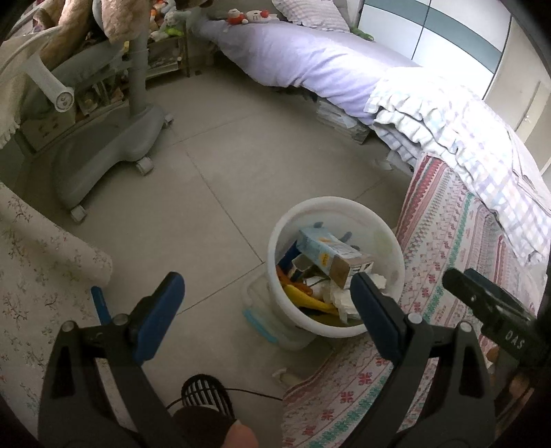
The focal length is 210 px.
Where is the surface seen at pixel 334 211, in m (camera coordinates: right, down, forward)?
(0.099, -0.008, 0.301)

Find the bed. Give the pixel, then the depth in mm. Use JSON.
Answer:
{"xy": [310, 65], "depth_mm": 609}

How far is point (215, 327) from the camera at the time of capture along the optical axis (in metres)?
0.440

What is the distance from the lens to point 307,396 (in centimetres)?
20.3

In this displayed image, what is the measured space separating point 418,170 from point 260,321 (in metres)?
0.456

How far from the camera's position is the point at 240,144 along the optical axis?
0.778m

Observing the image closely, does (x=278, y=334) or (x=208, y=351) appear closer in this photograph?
(x=278, y=334)

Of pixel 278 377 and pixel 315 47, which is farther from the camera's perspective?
pixel 315 47

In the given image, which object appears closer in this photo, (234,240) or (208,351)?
(208,351)

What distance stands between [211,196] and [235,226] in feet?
0.430

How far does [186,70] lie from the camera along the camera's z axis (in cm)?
111.7

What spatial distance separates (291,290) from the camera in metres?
0.243

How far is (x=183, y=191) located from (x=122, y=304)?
39.3cm

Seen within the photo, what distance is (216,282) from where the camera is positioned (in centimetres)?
50.2

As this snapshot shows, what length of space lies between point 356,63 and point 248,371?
91.1 cm

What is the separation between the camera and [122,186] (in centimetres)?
62.5

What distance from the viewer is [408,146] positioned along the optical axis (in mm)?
462

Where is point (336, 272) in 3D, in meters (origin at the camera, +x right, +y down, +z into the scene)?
(0.083, 0.066, 0.240)
